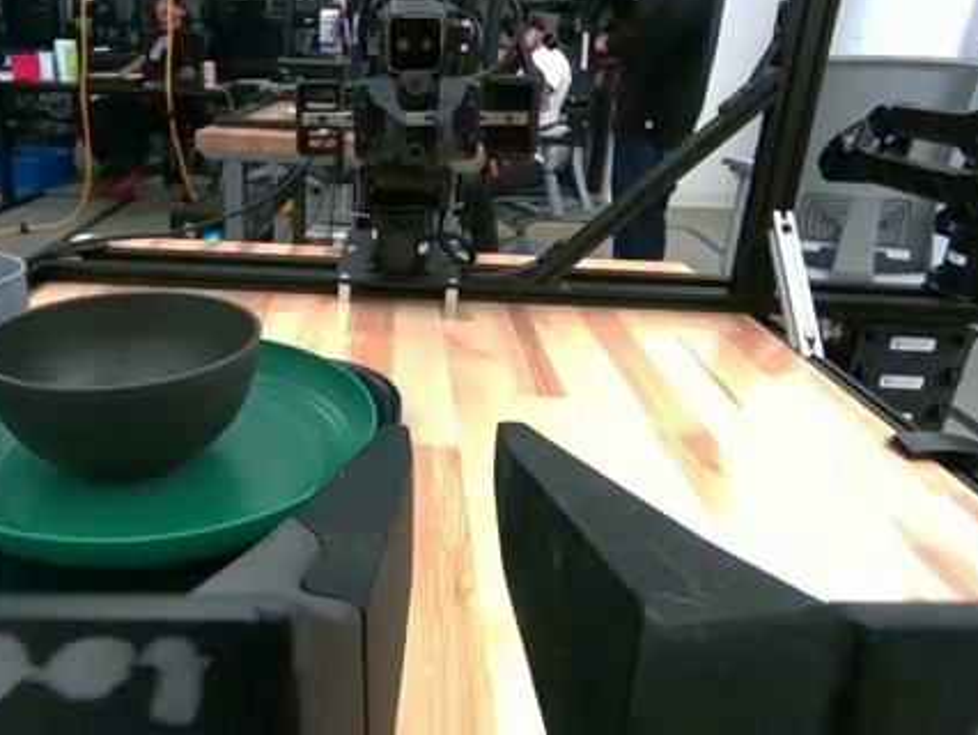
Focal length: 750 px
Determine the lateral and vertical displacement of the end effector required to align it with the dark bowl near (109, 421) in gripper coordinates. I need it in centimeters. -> left: 14.5 centimeters, down: 10.5 centimeters
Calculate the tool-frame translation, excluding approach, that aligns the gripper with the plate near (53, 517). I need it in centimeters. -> left: 18.5 centimeters, down: 16.4 centimeters
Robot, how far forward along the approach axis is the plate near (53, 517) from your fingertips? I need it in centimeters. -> 22.6 centimeters
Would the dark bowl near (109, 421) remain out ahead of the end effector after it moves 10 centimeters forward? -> yes
